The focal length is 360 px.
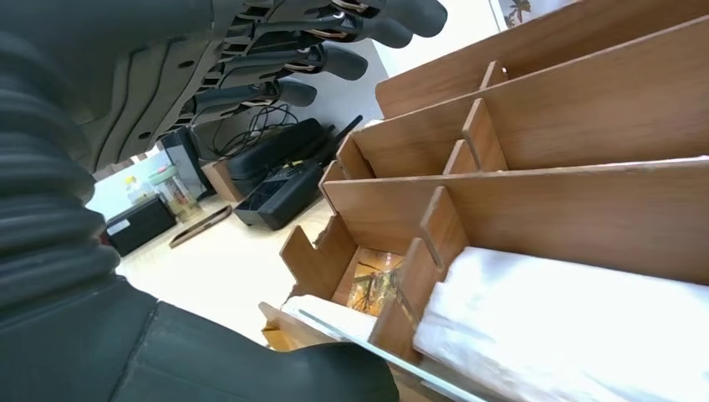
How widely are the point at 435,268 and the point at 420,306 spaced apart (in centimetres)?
1.7

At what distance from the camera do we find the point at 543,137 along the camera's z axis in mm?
159

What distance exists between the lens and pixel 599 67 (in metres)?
0.13

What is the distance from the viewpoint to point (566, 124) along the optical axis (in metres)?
0.15

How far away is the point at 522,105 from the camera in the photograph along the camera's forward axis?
6.20 inches

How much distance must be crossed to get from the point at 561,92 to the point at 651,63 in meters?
0.03

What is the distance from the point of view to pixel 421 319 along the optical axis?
0.14m

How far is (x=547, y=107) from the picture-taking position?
15.1 cm

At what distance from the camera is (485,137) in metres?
0.17

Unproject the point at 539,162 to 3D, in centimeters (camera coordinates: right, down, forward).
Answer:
(8.5, -1.9, 16.8)

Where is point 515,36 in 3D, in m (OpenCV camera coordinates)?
(0.075, -0.079, 0.169)

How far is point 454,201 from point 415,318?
0.05 meters

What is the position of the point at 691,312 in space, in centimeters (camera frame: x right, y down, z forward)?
(9.1, 2.9, 9.7)

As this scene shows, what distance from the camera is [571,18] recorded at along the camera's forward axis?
0.15m

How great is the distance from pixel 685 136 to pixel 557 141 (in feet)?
0.14

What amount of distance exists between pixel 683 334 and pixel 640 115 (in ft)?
0.26

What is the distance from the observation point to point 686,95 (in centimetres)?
11.9
